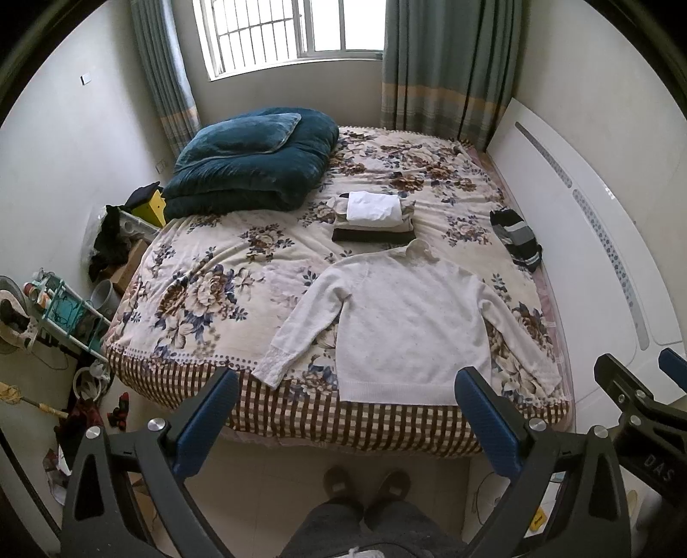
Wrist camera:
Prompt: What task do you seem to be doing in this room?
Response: I seem to be folding clothes on the bed.

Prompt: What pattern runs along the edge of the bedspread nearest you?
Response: It has a brown and white checked pattern.

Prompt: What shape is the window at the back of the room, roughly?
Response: Roughly rectangular

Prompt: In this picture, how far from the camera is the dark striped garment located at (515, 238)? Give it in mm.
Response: The depth is 872 millimeters.

